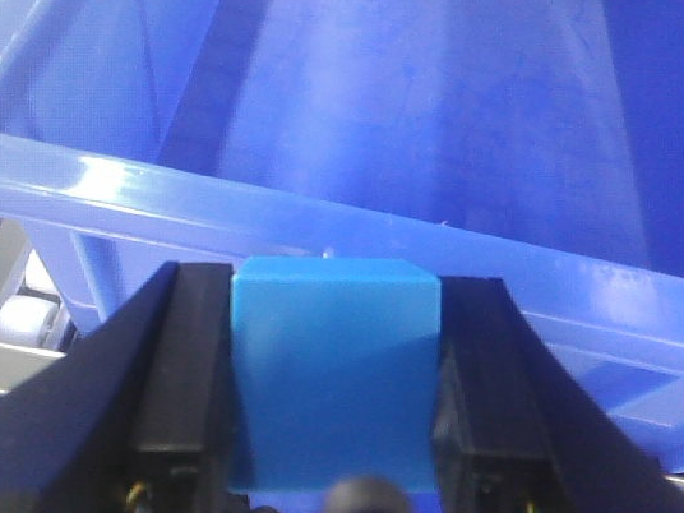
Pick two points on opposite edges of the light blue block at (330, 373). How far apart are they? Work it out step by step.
True size ≈ 3.2 cm
Endpoints: (235, 373), (435, 373)
Apparent size = 435 - 235 = 200 px
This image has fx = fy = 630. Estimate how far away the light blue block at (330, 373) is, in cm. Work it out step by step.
Depth = focal length × true size / apparent size = 630 × 3.2 / 200 = 10.1 cm
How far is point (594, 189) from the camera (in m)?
0.425
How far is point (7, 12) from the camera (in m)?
0.199
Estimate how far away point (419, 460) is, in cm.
10.1
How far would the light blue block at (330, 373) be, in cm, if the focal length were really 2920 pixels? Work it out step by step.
Depth = focal length × true size / apparent size = 2920 × 3.2 / 200 = 46.7 cm
